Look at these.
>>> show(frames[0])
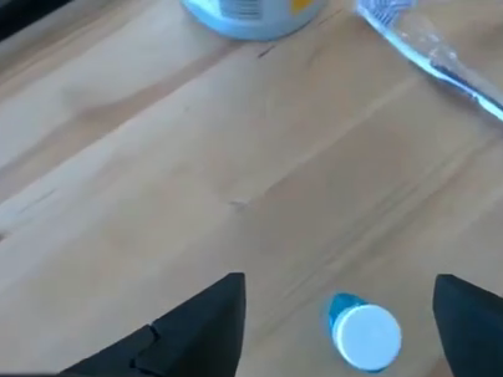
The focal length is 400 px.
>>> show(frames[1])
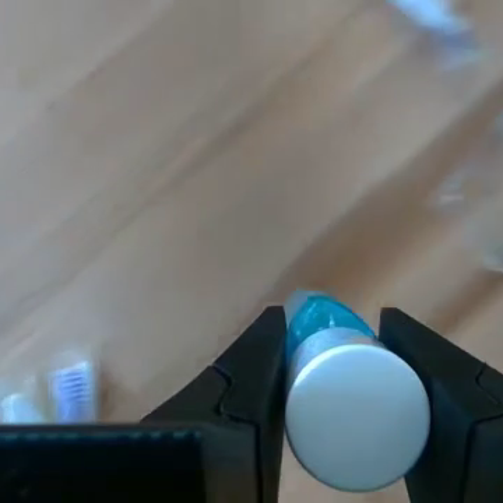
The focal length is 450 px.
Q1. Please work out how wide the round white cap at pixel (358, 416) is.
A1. about 0.022 metres

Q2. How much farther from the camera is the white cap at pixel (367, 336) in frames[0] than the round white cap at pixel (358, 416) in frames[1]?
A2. 0.074 metres

